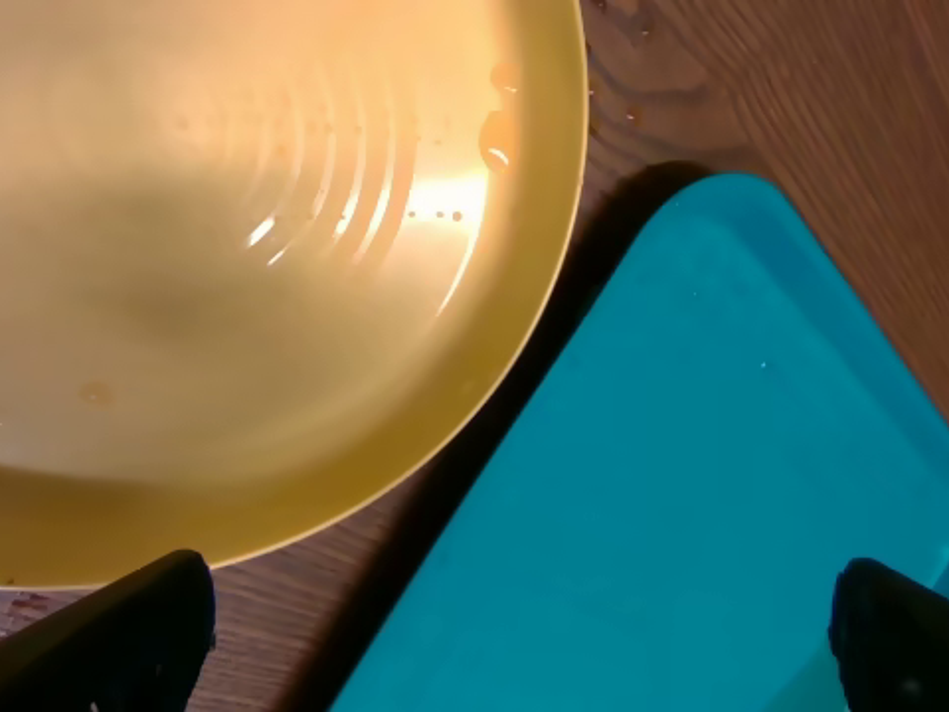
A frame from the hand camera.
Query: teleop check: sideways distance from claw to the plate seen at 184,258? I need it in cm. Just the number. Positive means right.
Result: -7.7
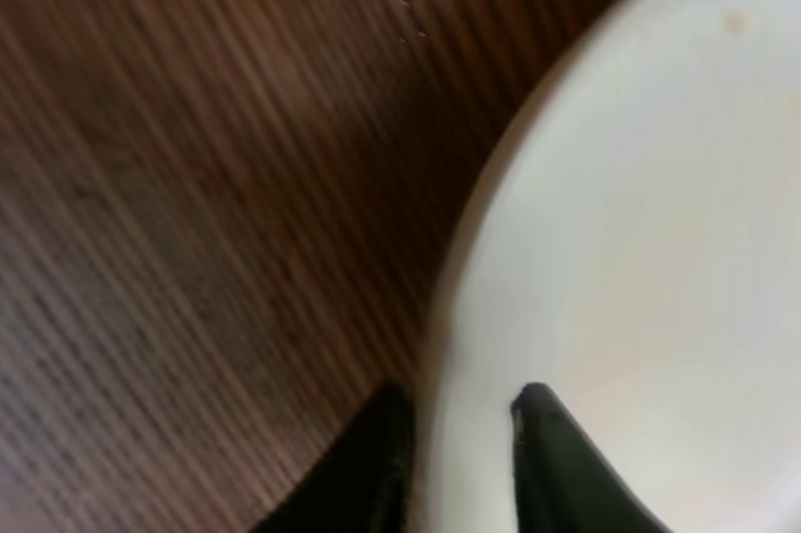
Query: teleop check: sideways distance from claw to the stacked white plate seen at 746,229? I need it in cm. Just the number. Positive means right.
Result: 7.7
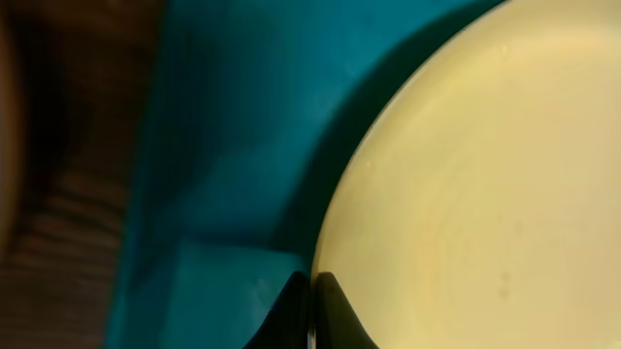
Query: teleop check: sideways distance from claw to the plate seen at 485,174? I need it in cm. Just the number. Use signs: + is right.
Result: 6.0
